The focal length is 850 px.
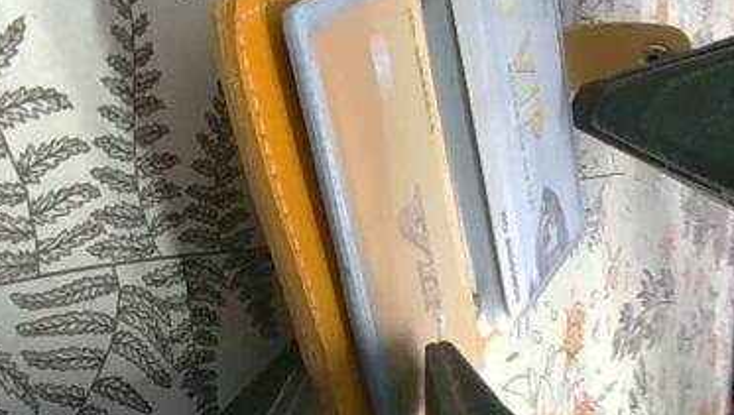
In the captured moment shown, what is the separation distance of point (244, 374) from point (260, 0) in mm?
60

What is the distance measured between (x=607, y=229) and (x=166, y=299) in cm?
21.7

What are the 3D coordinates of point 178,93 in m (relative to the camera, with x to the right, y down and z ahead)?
(-0.028, -0.017, 0.126)

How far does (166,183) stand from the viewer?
0.408 ft

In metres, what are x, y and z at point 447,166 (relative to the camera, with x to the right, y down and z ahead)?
(0.015, -0.008, 0.162)

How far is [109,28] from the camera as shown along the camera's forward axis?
11.5 cm

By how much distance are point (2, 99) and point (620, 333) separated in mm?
272

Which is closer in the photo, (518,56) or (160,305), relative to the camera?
(160,305)

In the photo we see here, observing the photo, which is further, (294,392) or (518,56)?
(518,56)

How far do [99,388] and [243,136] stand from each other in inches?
1.53

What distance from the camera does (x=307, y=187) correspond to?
122 millimetres

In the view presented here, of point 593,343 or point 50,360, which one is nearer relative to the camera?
point 50,360

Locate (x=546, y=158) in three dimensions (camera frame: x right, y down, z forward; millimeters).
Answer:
(46, -13, 219)

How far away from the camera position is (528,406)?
24.3 cm

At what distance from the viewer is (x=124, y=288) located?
0.117m

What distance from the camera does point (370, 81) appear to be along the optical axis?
135 millimetres

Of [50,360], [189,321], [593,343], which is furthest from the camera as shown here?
[593,343]

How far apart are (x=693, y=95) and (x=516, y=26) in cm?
5.7

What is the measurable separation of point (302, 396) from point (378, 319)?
0.020 meters

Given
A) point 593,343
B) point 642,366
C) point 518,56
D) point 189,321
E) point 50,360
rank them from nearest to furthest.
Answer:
point 50,360 < point 189,321 < point 518,56 < point 593,343 < point 642,366

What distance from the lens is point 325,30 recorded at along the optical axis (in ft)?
0.400

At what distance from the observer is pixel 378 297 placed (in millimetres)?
133

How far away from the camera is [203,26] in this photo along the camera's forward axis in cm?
13.1
